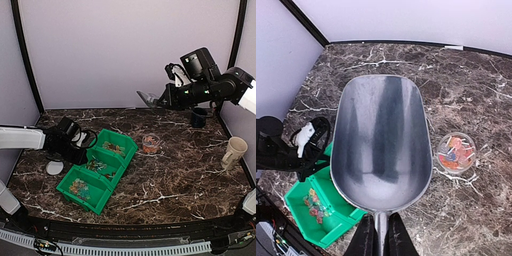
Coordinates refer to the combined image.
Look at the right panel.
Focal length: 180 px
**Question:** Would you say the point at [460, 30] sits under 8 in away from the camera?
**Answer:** no

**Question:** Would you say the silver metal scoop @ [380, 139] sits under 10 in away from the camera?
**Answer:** yes

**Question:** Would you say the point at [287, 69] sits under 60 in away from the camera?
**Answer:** yes

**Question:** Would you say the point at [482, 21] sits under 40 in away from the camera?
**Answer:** yes

